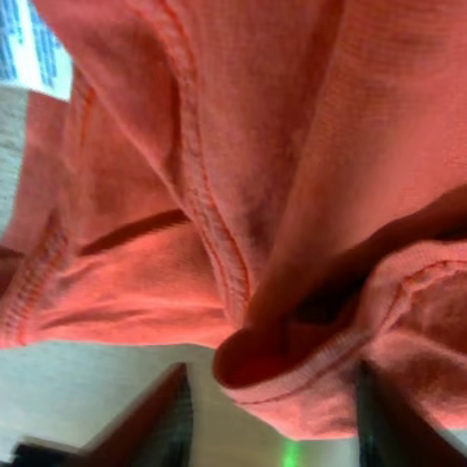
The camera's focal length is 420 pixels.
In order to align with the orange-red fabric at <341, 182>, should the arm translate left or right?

Right.

